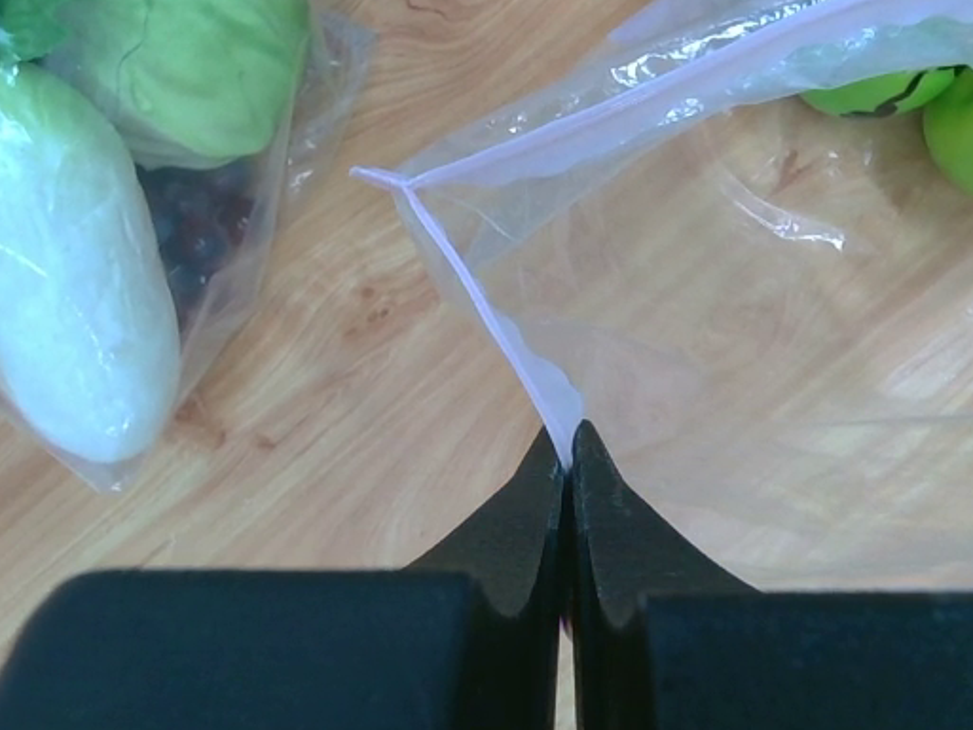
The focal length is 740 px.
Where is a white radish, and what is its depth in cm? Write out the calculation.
Position in the image: (61, 292)
Opposite edges: (2, 67), (107, 463)
Span in pixels = sqrt((107 - 2)^2 + (463 - 67)^2) = 410 px
Actual span: about 12.4 cm
Depth = focal length * actual span / span in pixels = 740 * 12.4 / 410 = 22.4 cm
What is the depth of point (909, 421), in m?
0.332
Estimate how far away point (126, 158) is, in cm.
22.6
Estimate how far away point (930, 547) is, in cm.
33.2
